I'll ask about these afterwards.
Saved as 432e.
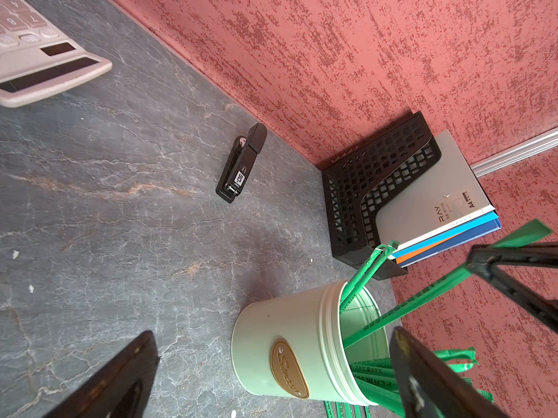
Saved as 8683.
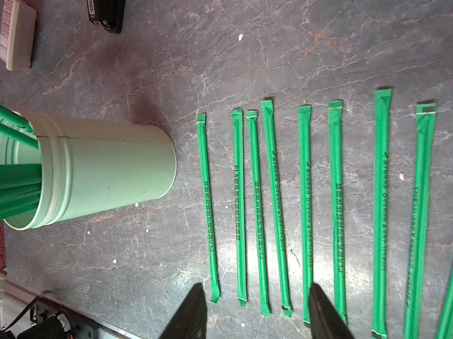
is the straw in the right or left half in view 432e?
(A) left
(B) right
(B) right
